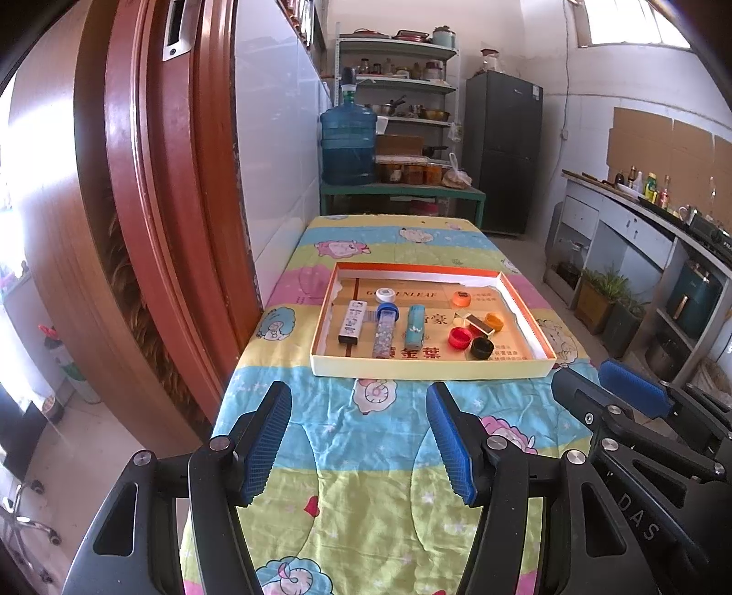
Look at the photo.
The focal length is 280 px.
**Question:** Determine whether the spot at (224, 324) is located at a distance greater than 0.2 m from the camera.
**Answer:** Yes.

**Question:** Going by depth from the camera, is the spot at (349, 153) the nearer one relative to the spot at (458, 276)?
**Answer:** No.

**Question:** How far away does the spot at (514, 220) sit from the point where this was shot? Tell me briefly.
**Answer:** 2.194 m from the camera.

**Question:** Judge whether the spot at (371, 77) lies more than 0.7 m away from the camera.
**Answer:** Yes.

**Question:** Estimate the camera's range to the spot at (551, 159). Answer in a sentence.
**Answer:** The depth is 1.788 m.

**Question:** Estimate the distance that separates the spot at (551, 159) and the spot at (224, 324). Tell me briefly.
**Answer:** Roughly 2.727 m.

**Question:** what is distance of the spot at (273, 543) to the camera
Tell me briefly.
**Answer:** 0.161 m from the camera.

